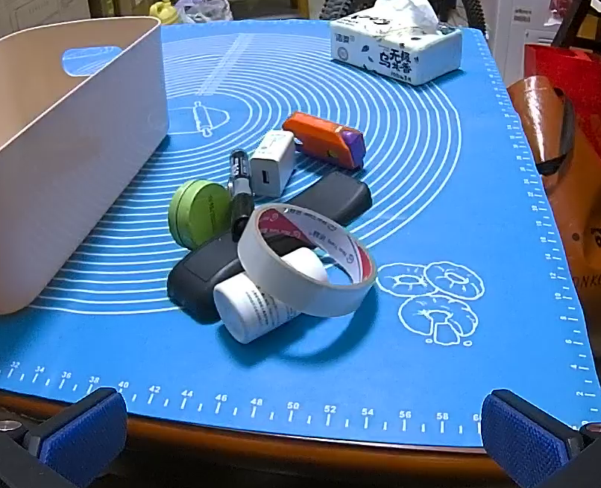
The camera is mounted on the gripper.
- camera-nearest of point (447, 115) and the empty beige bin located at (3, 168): The empty beige bin located at (3, 168)
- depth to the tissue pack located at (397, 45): 57.9 centimeters
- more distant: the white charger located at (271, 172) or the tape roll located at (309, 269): The white charger
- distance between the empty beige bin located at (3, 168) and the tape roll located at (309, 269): 19.0 centimeters
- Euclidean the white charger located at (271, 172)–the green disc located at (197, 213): 8.4 centimeters
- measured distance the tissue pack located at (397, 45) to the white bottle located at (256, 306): 39.6 centimeters
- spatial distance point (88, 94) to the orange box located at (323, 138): 18.7 centimeters
